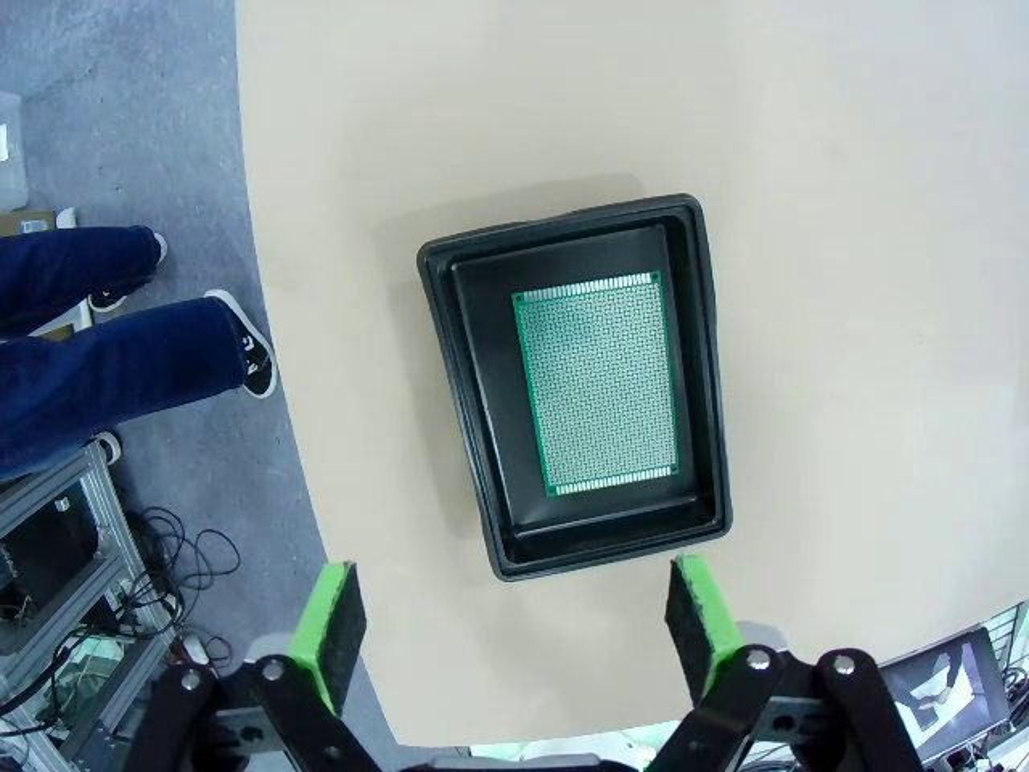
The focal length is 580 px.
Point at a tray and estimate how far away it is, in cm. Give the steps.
Pixel: (454, 344)
Edge pixels: (457, 413), (717, 362)
Span in pixels = sqrt((717 - 457)**2 + (413 - 362)**2) = 265 px
Actual span ~ 13.4 cm
Distance from the camera = focal length * actual span / span in pixels = 580 * 13.4 / 265 = 29.3 cm
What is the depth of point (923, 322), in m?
0.307
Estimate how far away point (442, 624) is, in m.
0.363
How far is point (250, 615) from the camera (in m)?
1.389
